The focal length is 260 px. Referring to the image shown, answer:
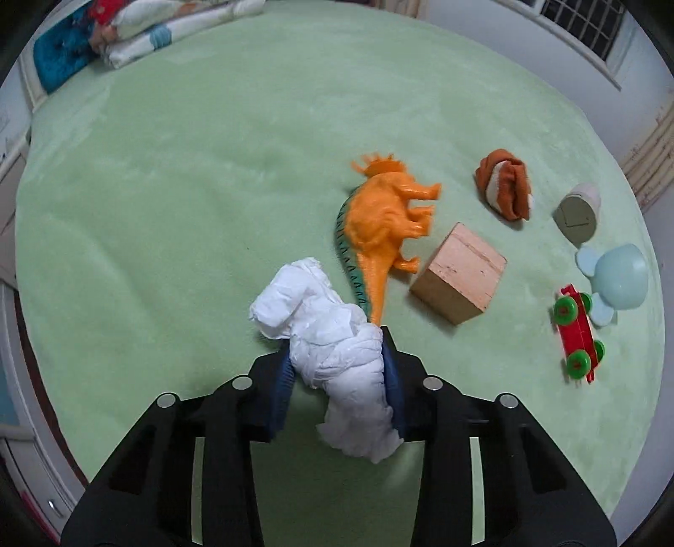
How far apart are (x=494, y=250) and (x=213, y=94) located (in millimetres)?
321

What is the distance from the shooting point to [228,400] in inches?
2.69

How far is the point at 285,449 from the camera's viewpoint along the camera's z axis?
9.3cm

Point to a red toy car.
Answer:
[579, 333]

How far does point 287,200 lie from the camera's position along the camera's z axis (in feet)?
0.509

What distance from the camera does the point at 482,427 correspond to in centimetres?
6.3

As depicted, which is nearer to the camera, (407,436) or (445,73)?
(407,436)

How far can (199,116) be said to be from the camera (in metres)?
0.199

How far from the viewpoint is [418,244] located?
0.493 feet

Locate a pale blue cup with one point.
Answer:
(619, 282)

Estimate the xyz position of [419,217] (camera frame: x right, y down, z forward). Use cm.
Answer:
(4.3, -3.0, 12.9)

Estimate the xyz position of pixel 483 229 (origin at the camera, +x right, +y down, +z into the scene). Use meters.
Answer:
(0.105, -0.033, 0.164)

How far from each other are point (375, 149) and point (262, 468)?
22.0 centimetres

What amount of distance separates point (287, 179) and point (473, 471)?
20.8 cm

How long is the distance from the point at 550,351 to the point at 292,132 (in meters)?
0.257

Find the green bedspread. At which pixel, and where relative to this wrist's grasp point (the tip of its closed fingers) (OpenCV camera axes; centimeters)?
(190,168), offset (-11.2, -11.5, 3.2)

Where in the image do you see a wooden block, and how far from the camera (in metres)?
(459,274), 0.114 metres

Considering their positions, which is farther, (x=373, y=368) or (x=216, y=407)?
(x=373, y=368)

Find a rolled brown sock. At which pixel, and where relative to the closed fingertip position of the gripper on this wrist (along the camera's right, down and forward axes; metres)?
[506, 189], offset (0.126, -0.098, 0.026)

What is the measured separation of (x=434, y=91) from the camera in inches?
10.85

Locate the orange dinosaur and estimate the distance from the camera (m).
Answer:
(379, 227), 0.125 m

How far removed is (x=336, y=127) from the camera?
7.82 inches

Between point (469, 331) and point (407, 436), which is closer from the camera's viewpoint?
point (407, 436)
